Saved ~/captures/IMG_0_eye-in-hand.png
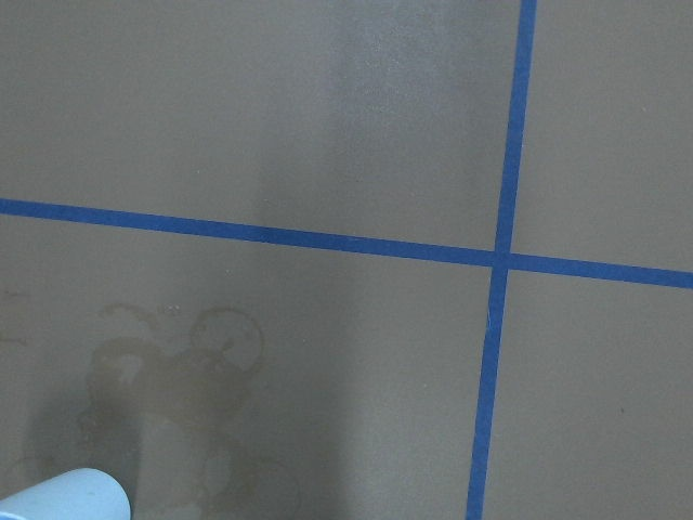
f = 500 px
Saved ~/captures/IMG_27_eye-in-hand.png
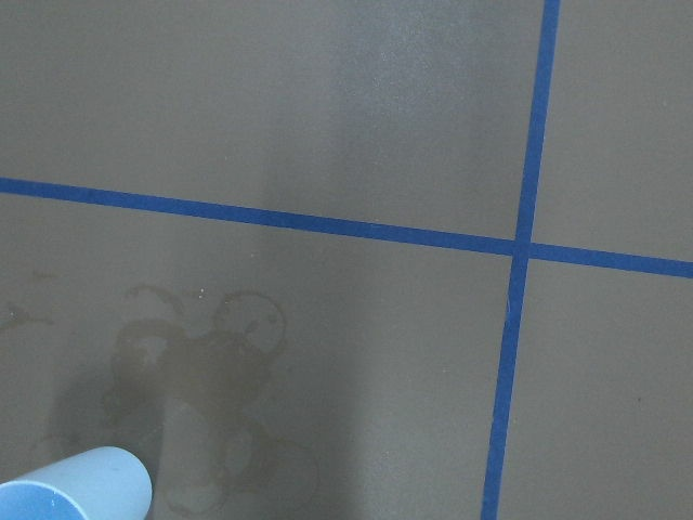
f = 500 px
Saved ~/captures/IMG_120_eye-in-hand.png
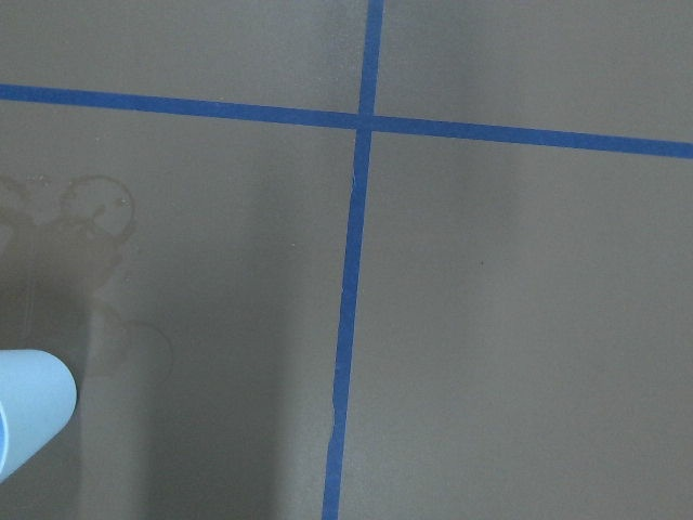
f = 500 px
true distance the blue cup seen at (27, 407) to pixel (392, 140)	256 mm
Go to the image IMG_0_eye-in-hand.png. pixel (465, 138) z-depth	315 mm
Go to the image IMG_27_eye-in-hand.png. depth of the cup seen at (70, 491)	248 mm
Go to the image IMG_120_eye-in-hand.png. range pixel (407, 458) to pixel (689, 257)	225 mm
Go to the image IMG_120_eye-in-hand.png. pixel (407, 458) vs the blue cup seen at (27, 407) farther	pixel (407, 458)
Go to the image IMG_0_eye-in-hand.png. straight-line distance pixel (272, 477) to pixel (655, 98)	338 mm
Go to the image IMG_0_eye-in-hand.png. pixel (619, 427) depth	309 mm
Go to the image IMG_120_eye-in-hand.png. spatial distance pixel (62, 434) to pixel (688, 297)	414 mm
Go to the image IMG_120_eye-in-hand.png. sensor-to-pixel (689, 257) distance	325 mm
